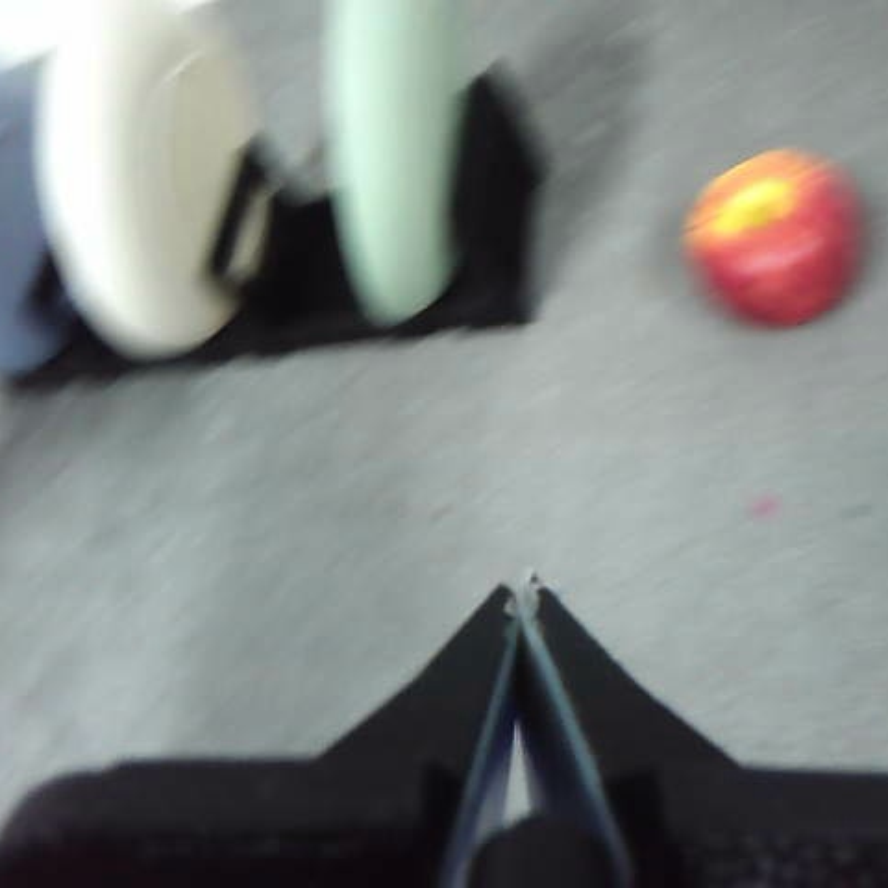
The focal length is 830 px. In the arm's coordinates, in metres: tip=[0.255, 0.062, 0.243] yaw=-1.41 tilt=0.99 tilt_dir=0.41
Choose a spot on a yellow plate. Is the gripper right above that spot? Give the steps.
Yellow plate: at (135, 184)
Where the gripper would land: (734, 823)
Offset right in the picture ≈ -0.221 m
Offset up in the picture ≈ 0.261 m
Picture right, in the arm's axes = (cos(yaw), sin(yaw)) = (cos(-1.41), sin(-1.41)) = (0.160, -0.987)
Picture up, in the arm's axes = (-sin(yaw), cos(yaw)) = (0.987, 0.160)
Move = offset right × picture right + offset up × picture up = -0.221 × (0.160, -0.987) + 0.261 × (0.987, 0.160) = (0.222, 0.260) m
New position = tip + move = (0.255, 0.062) + (0.222, 0.260) = (0.477, 0.322) m
Distance to move = √(0.222² + 0.260²) = 0.342 m
Lined up (within 0.02 m)? 0.342 ≥ 0.02, so no
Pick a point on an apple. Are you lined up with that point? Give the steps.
Apple: at (774, 235)
Where the gripper would land: (734, 823)
Offset right in the picture ≈ 0.054 m
Offset up in the picture ≈ 0.216 m
Picture right, in the arm's axes = (cos(yaw), sin(yaw)) = (cos(-1.41), sin(-1.41)) = (0.160, -0.987)
Picture up, in the arm's axes = (-sin(yaw), cos(yaw)) = (0.987, 0.160)
Move = offset right × picture right + offset up × picture up = 0.054 × (0.160, -0.987) + 0.216 × (0.987, 0.160) = (0.222, -0.019) m
New position = tip + move = (0.255, 0.062) + (0.222, -0.019) = (0.477, 0.043) m
Distance to move = √(0.222² + (-0.019)²) = 0.223 m
Lined up (within 0.02 m)? 0.223 ≥ 0.02, so no
